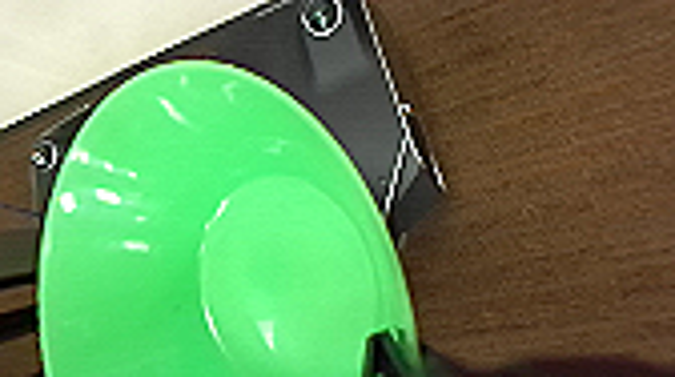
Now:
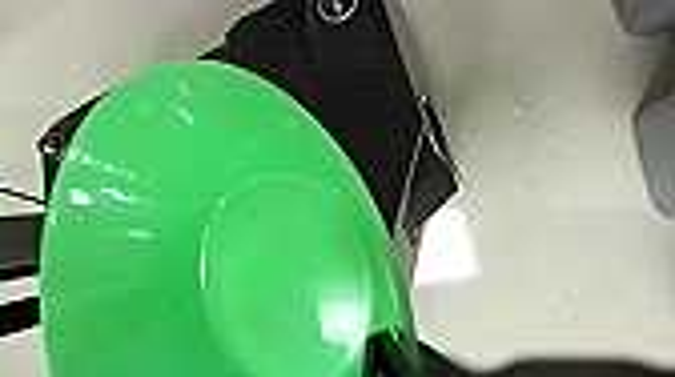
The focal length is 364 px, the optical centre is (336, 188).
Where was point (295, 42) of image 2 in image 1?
[282, 56]
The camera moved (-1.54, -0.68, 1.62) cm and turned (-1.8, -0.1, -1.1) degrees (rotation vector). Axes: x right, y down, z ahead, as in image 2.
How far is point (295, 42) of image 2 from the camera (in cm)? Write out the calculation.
Match in image 1: (282, 56)
Lens distortion: small
Without the rotation = (282, 56) rotated by (1.8, 0.1, 1.1) degrees = (285, 42)
Parallax in x = 285 - 295 = -10 px
Pixels from centre = 285 - 336 = -51 px
Depth = (focal length · move right - pixels from centre · move ahead) / parallax = (364 · (-1.54) - (-51) · 1.62) / (-10) = (-560.56 - (-82.62)) / (-10) = -477.94 / (-10) = 47.8 cm
